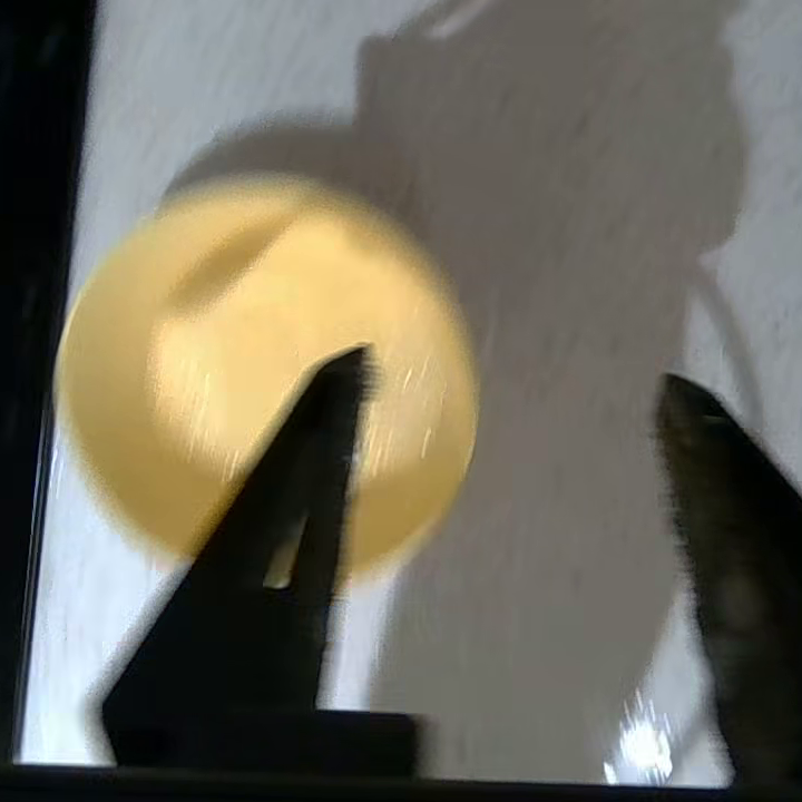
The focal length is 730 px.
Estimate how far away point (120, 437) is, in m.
0.255
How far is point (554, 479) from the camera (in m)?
0.280
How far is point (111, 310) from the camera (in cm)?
24.7
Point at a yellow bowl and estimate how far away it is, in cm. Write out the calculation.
Location: (270, 276)
Edge pixels: (60, 345), (476, 396)
Apparent size = √((476 − 60)² + (396 − 345)²) = 419 px
Real size ≈ 14.4 cm
Distance = focal length × real size ÷ apparent size = 730 × 14.4 ÷ 419 = 25.1 cm
